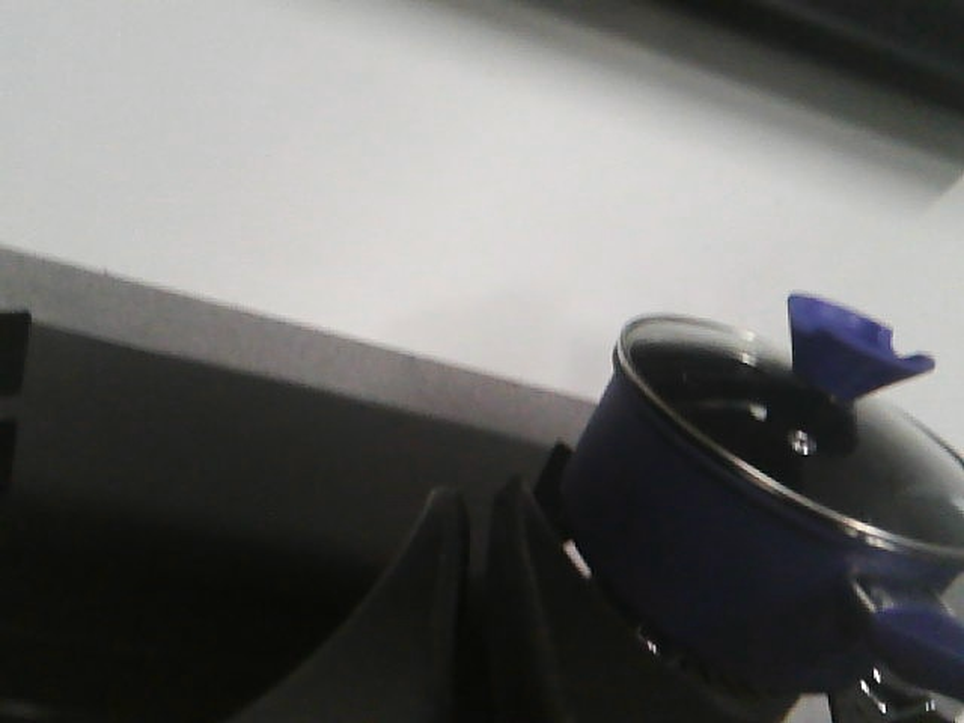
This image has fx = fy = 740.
Query: left or right to line up w/ the pot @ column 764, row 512?
Result: Easy: right.
Query: how far is the pot in front of gripper along the direction its pointing
Result: Still 10.5cm.
